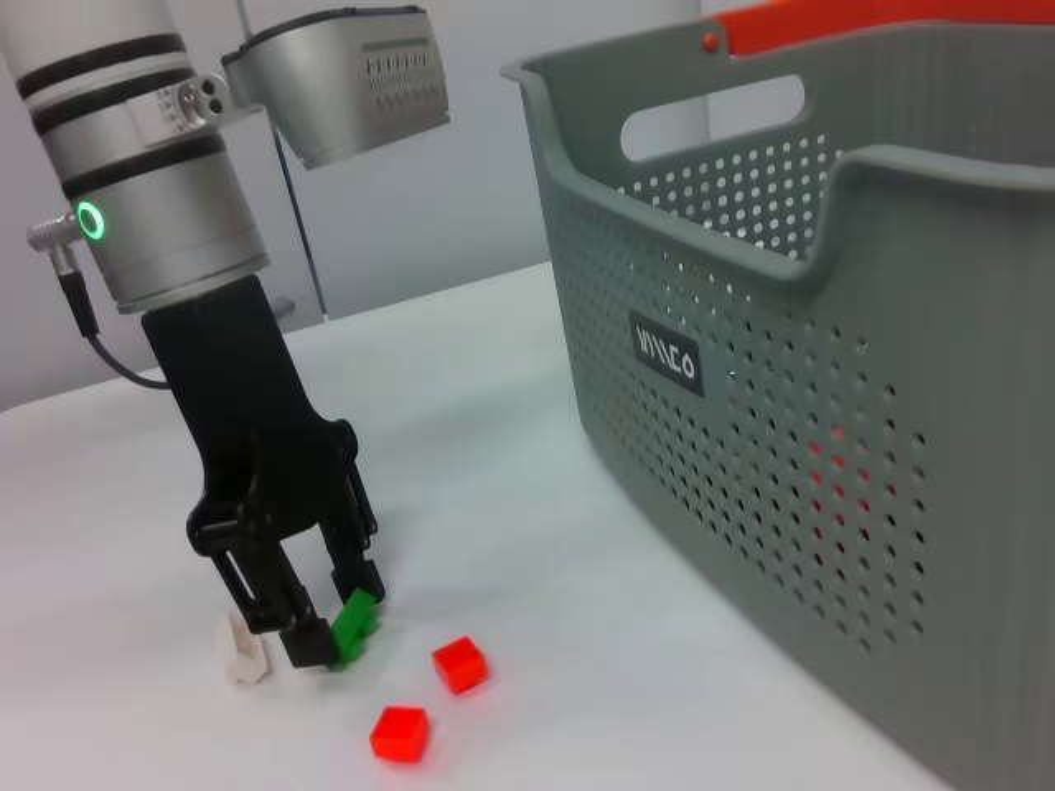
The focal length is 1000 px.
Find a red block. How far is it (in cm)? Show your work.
Pixel: (459, 659)
Edge pixels: (450, 643), (472, 686)
Size in the image = √((472 - 450)² + (686 - 643)²) = 48 px
True size ≈ 1.8 cm
Depth = focal length × true size / size in the image = 1000 × 1.8 / 48 = 37.5 cm
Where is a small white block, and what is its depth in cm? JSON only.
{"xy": [239, 650], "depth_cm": 42.9}
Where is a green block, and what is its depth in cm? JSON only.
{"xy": [356, 622], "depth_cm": 41.9}
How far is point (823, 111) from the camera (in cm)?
55.6
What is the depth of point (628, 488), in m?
0.476
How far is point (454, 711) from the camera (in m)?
0.376
